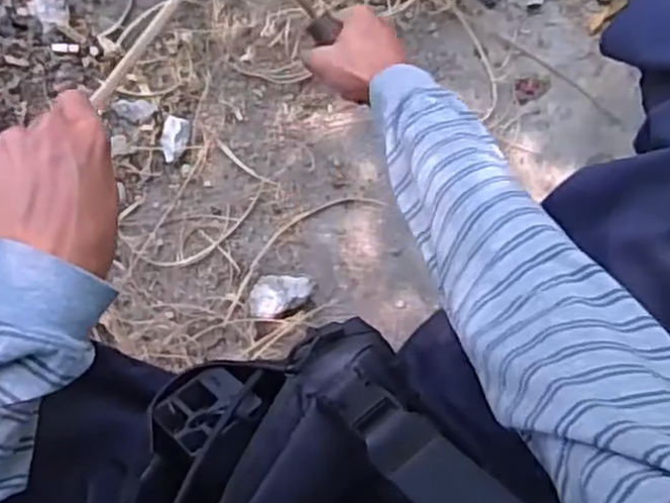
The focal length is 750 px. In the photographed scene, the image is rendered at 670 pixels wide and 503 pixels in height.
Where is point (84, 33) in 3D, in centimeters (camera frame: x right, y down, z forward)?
(-30.0, -25.8, 89.2)

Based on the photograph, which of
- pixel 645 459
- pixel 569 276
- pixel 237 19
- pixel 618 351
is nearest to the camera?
pixel 645 459

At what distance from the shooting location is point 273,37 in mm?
890

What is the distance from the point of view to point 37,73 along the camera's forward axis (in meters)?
0.901

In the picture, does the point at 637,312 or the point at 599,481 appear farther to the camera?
the point at 637,312

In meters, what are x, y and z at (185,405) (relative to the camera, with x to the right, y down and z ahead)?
(-0.101, 0.103, 0.492)

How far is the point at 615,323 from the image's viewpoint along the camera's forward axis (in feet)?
1.404

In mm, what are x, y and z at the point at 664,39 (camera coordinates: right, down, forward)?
(269, -172, 652)

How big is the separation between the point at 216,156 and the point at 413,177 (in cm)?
40.1

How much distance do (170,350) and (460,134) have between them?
498 mm

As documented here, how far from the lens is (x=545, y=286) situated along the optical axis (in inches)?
18.02

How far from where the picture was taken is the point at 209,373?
507 mm

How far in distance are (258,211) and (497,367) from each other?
56.1cm

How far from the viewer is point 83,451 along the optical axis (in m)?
0.571

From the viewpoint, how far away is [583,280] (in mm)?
455

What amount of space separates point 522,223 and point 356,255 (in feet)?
1.598

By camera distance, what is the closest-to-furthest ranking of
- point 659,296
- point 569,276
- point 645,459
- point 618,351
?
point 645,459, point 618,351, point 569,276, point 659,296

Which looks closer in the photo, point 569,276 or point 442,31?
point 569,276

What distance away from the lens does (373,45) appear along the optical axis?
2.271 feet

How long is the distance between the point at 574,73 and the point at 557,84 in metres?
0.026

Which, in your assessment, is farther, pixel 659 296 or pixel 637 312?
pixel 659 296

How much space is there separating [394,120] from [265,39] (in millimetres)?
331

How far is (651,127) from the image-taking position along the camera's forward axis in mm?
598
